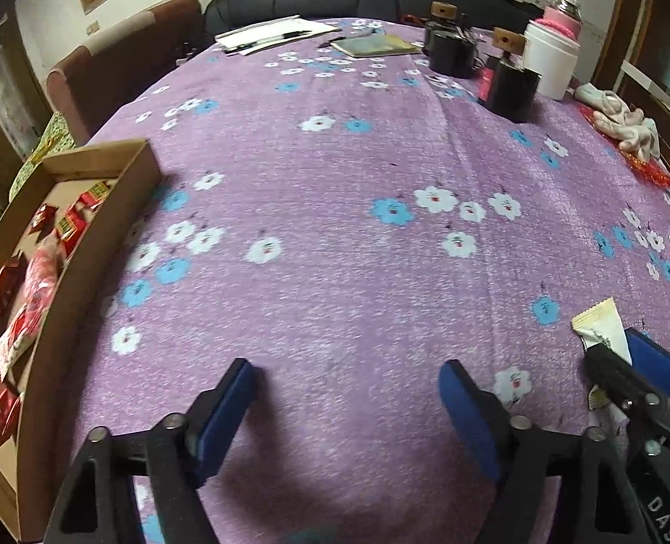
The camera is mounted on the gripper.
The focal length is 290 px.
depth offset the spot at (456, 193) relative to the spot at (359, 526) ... 8.6 cm
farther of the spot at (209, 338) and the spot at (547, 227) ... the spot at (547, 227)
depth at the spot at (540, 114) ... 22.5 cm
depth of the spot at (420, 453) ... 9.8 cm
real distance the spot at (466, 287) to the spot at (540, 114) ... 25.9 cm
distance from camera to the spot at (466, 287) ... 13.6 cm
